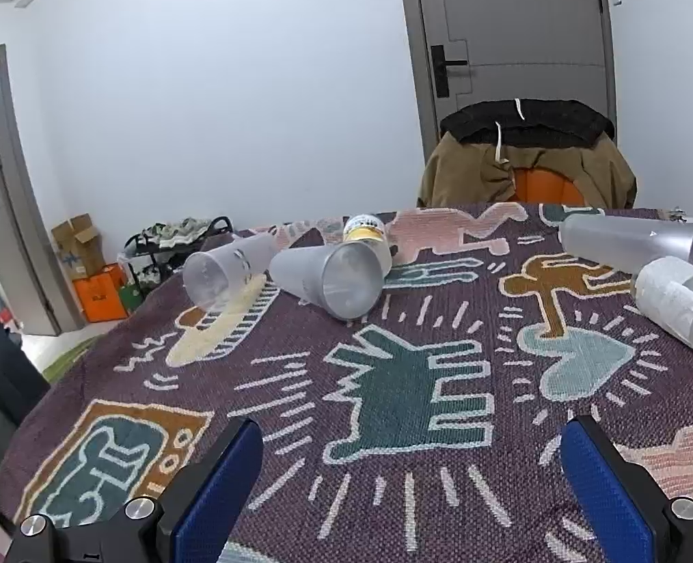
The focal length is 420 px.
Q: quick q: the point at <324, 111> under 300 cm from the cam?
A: yep
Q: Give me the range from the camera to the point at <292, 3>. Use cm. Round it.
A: About 159 cm.
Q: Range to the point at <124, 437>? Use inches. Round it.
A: Estimated at 14 in.
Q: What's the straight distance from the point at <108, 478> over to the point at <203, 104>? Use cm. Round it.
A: Close to 197 cm.
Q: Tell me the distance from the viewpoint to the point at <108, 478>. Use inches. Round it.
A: Estimated at 12 in.
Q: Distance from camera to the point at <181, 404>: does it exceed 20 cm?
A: yep
